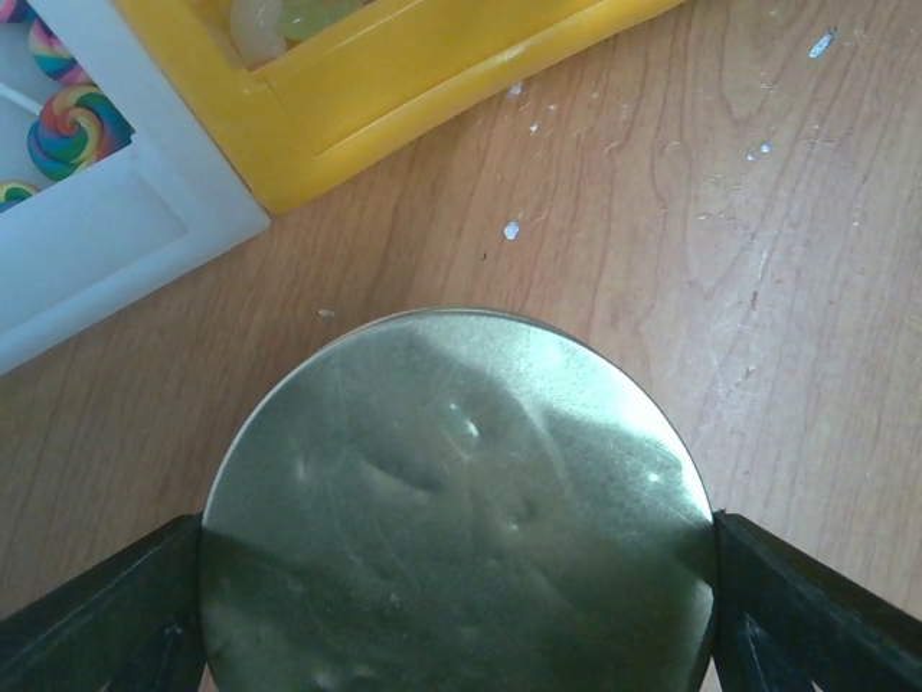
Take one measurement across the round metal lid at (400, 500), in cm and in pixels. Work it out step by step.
Actual span ≈ 7.1 cm
Edges: (209, 500), (706, 500)
Span in the image = 706 − 209 = 497 px
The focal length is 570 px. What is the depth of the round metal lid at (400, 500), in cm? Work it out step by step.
Depth = focal length × actual span ÷ span in the image = 570 × 7.1 ÷ 497 = 8.1 cm
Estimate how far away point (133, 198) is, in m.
0.12
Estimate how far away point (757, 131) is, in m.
0.16
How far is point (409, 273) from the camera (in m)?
0.16
